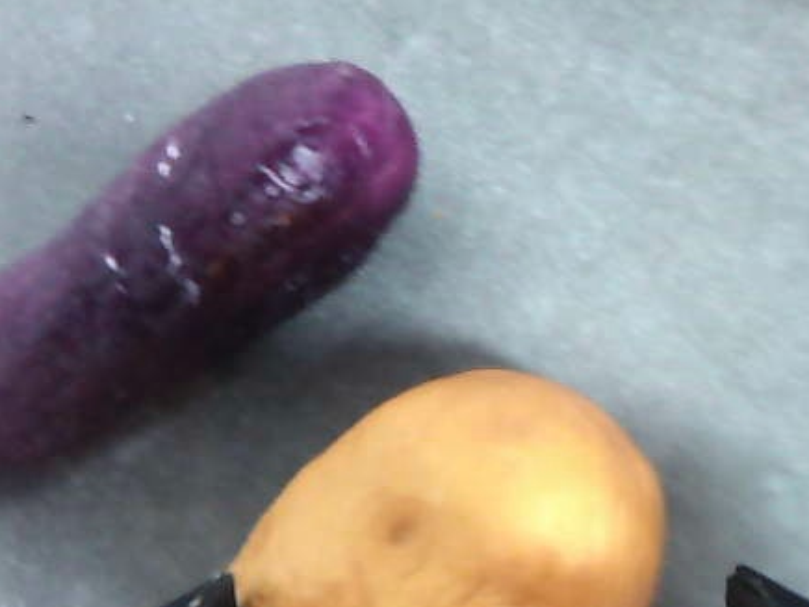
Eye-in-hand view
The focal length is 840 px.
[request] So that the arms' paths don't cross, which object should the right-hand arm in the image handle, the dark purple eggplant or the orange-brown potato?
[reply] the orange-brown potato
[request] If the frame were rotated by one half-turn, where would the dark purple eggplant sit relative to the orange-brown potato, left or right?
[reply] right
